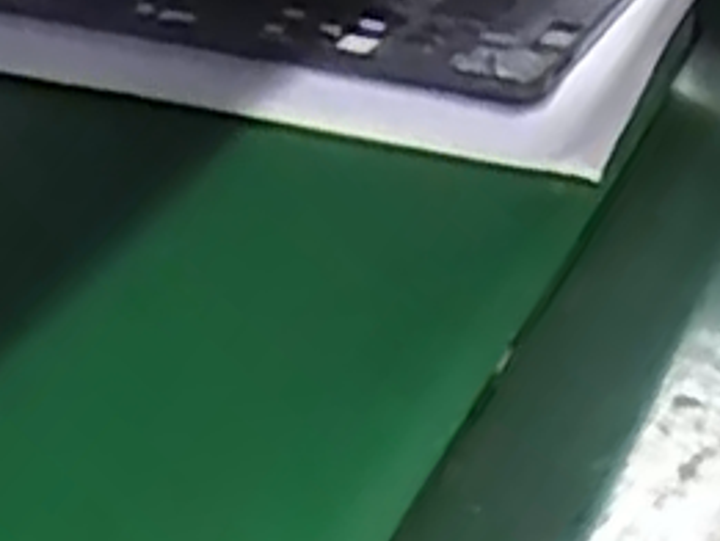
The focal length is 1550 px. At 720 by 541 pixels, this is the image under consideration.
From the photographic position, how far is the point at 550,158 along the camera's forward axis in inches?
20.24

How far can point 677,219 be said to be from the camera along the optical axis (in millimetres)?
466

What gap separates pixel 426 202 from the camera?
0.513 metres

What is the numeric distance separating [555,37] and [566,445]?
10.17 inches

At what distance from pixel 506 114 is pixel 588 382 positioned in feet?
0.545

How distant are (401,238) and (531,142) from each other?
54 mm

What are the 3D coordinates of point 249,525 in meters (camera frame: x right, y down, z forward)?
(-0.037, 0.087, 0.521)

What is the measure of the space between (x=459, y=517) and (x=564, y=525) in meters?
0.024

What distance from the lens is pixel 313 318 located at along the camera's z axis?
528 mm

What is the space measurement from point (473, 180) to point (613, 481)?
171 millimetres

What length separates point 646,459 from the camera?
14.74 inches

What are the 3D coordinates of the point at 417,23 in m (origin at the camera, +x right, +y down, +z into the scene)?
(0.022, -0.094, 0.605)

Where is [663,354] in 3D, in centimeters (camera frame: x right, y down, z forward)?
(7.8, 2.2, 40.7)

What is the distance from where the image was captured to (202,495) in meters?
0.535

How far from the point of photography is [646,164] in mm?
501

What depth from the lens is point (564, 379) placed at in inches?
15.50

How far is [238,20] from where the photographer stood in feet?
2.043

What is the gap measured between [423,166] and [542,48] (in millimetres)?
96
